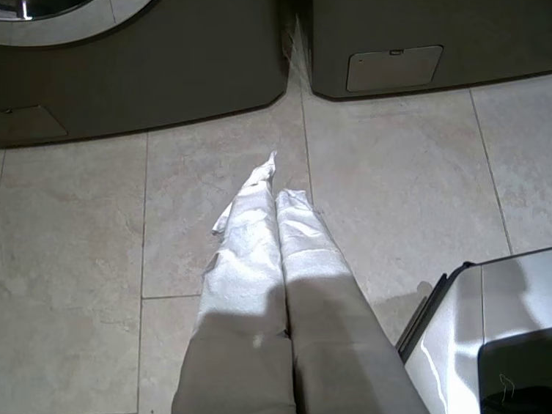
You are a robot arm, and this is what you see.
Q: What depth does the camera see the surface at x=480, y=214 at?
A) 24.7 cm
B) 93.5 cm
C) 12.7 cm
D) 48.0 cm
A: B
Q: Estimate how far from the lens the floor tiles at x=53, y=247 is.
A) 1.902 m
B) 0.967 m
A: B
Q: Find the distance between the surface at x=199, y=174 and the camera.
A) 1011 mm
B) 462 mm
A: A
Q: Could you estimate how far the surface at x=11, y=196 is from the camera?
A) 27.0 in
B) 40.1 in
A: B
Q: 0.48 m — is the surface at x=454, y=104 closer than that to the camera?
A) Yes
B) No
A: B
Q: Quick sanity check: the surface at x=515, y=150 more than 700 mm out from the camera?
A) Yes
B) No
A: A
